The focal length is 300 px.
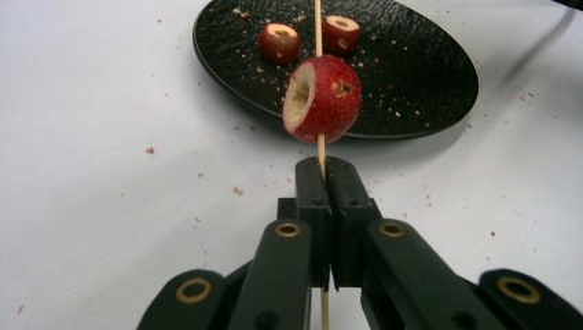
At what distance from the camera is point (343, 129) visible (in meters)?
0.091

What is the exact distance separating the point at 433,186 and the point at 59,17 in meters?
0.299

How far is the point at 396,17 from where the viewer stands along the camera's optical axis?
27.3 cm

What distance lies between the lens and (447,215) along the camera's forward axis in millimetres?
162

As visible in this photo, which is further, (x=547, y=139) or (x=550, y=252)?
(x=547, y=139)

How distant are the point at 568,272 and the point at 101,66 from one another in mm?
299

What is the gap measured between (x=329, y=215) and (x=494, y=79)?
0.266 meters

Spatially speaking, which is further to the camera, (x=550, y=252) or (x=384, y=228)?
(x=550, y=252)

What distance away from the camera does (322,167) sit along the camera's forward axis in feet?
0.314

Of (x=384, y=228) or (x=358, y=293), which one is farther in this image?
(x=358, y=293)

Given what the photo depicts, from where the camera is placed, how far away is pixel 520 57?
0.296 metres

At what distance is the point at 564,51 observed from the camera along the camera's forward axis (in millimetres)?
316

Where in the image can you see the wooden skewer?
[316, 28]

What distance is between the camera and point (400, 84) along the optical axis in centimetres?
21.8

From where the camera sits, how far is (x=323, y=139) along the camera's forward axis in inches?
3.63

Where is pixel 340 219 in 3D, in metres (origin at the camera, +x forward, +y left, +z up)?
(0.076, -0.012, -0.014)

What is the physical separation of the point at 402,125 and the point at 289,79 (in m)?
0.081

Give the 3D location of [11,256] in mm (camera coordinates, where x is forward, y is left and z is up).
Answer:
(120, 113, -37)
